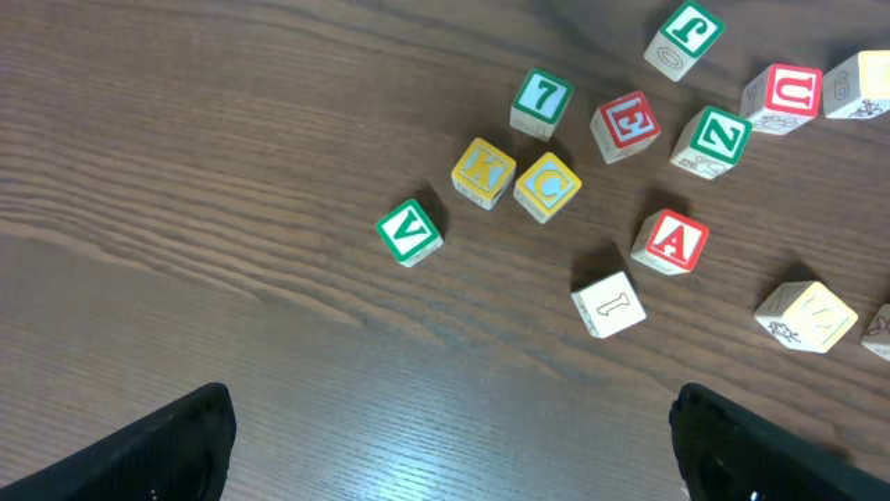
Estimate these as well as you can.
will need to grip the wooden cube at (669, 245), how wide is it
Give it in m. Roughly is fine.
It's about 0.03 m across.
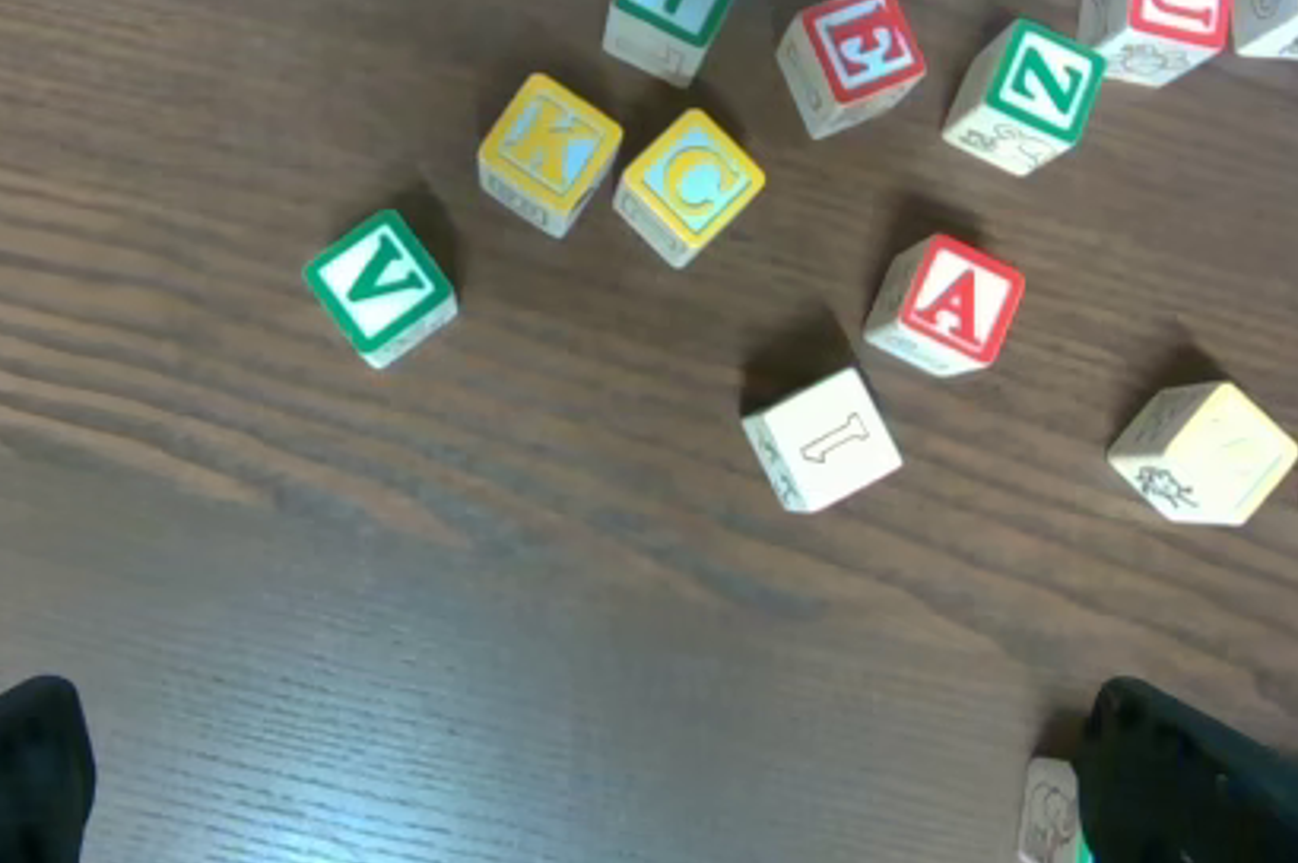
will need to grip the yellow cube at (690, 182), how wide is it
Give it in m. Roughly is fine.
It's about 0.04 m across.
